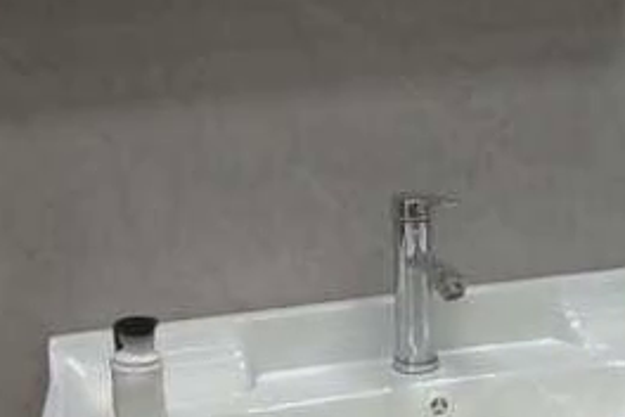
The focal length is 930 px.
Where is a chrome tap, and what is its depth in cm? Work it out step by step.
Position in the image: (415, 280)
Opposite edges: (429, 197), (429, 370)
Size in pixels = 370 - 197 = 173 px
Actual size ≈ 18.8 cm
Depth = focal length × actual size / size in pixels = 930 × 18.8 / 173 = 101.1 cm
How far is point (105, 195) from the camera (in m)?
1.008
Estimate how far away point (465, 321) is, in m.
1.053
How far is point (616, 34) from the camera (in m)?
1.063
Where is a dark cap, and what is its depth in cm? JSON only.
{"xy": [136, 328], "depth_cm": 68.4}
